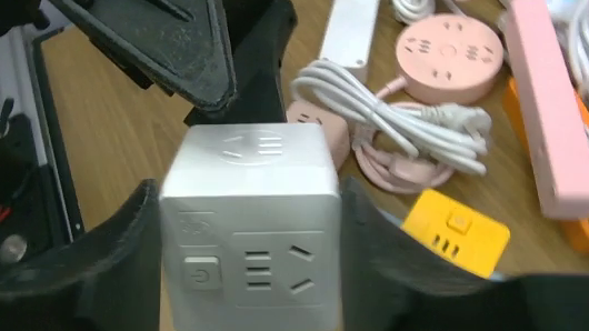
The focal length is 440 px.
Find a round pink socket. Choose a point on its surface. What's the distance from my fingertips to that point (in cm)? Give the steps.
Where the fingertips would meet: pixel (257, 188), depth ≈ 14.9 cm
Round pink socket: pixel (450, 56), depth ≈ 42.7 cm
Ahead = object depth - fingertip depth = 42.7 - 14.9 = 27.8 cm
Right of the fingertips ≈ 17.8 cm
Down from the fingertips ≈ -9.3 cm
Distance = sqrt(ahead^2 + right^2 + down^2) = sqrt(27.8^2 + 17.8^2 + (-9.3)^2) = 34.3 cm
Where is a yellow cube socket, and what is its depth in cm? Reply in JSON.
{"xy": [465, 237], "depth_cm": 27.5}
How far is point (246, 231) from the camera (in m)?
0.138
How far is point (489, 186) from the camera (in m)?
0.378
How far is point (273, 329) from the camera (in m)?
0.147
